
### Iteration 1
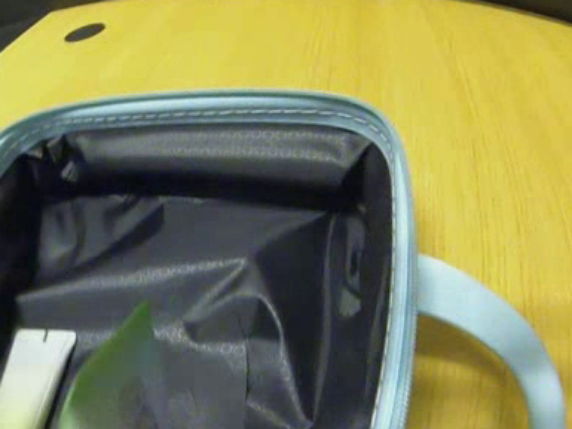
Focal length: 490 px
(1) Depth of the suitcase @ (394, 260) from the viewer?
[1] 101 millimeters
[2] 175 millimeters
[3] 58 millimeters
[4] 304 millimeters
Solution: 2
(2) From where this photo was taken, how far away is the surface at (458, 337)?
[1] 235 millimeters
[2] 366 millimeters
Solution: 1
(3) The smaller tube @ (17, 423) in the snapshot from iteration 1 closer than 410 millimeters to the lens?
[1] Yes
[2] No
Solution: 1

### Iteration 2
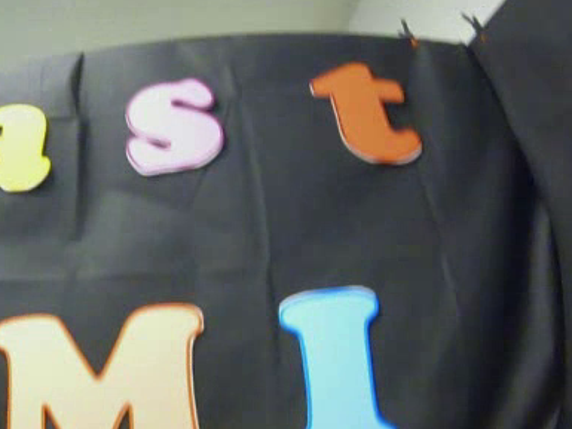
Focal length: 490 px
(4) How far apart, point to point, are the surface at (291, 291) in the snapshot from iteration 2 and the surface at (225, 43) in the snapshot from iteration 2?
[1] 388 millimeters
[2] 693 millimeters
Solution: 2
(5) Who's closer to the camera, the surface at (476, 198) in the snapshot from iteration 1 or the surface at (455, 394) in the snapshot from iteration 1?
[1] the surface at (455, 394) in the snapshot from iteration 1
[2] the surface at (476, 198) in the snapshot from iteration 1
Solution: 1
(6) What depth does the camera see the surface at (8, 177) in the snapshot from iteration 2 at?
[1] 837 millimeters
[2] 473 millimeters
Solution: 1
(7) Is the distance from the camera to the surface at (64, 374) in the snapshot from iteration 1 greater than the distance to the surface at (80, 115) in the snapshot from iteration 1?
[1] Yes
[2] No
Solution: 2
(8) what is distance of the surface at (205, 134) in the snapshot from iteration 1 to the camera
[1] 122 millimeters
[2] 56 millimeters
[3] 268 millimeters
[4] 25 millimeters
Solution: 3
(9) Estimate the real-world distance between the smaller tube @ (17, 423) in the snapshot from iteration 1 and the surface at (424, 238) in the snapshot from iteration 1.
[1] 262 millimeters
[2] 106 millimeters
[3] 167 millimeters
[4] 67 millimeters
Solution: 1
